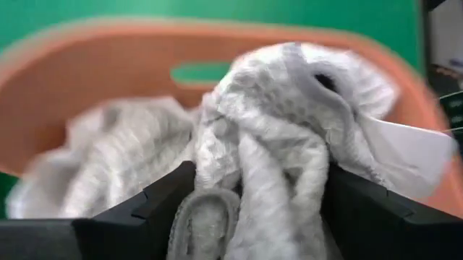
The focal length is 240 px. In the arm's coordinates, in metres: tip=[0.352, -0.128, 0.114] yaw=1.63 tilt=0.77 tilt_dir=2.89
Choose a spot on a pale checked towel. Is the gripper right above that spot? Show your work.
Pale checked towel: at (268, 137)
Where the gripper would land: (255, 172)
Error right in the picture ≈ -0.006 m (as if seen from straight overhead; perspective puts the point's pixel right of the landing spot)
Error up in the picture ≈ 0.006 m
Picture right, in the arm's axes = (cos(yaw), sin(yaw)) = (cos(1.63), sin(1.63)) = (-0.059, 0.998)
Picture up, in the arm's axes = (-sin(yaw), cos(yaw)) = (-0.998, -0.059)
Move = error right * picture right + error up * picture up = -0.006 * (-0.059, 0.998) + 0.006 * (-0.998, -0.059) = (-0.006, -0.006) m
New position = tip + move = (0.352, -0.128) + (-0.006, -0.006) = (0.346, -0.134) m
Length of the move = sqrt((-0.006)^2 + (-0.006)^2) = 0.008 m
Lined up (within 0.02 m)? 0.008 < 0.02, so yes
